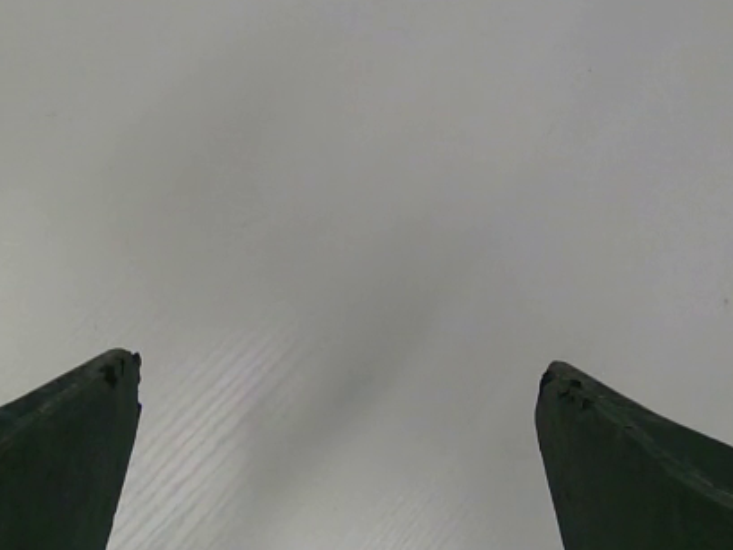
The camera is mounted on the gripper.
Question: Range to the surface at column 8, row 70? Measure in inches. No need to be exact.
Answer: 14 inches.

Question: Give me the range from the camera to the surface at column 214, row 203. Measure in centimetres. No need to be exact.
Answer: 36 centimetres.

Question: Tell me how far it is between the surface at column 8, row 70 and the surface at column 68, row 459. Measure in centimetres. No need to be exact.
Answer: 32 centimetres.

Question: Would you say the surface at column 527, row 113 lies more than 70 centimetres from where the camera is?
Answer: No.

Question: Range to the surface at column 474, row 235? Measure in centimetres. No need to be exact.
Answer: 37 centimetres.

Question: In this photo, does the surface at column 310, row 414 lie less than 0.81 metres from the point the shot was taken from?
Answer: Yes.

